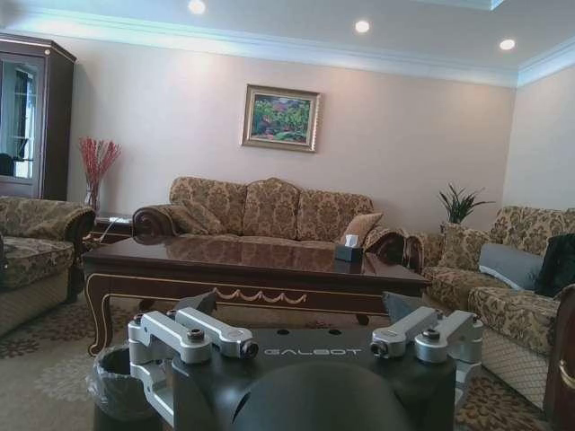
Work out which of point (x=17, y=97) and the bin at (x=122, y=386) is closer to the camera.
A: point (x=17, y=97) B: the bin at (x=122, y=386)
B
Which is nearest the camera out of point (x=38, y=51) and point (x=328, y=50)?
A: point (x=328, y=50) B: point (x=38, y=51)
B
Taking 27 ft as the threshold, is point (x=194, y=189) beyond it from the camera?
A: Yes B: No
B
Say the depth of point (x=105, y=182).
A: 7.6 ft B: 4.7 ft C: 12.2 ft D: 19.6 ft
C
